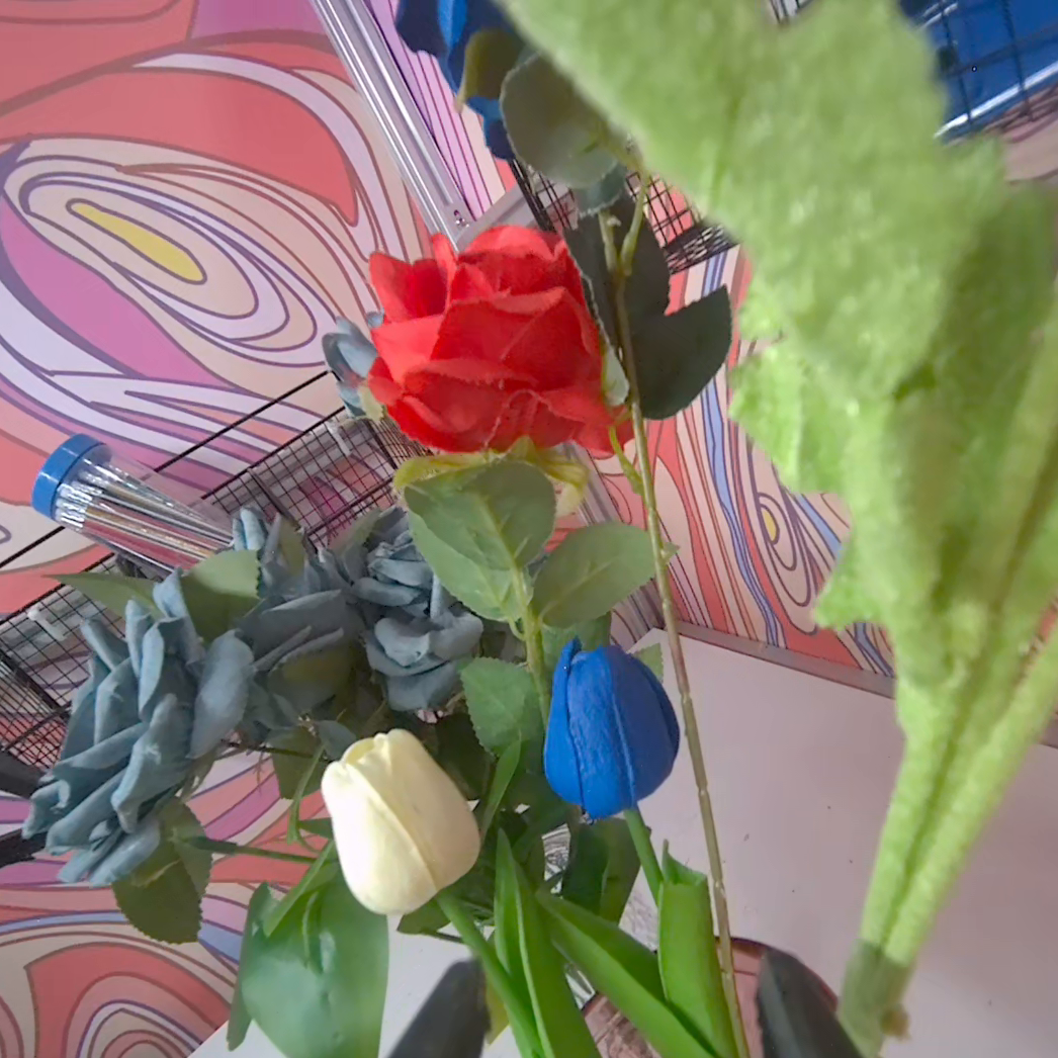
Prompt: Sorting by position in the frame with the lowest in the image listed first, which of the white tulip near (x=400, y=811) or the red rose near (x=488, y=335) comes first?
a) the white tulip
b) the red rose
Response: a)

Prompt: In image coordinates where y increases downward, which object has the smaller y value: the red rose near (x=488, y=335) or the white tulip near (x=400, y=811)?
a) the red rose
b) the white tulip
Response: a)

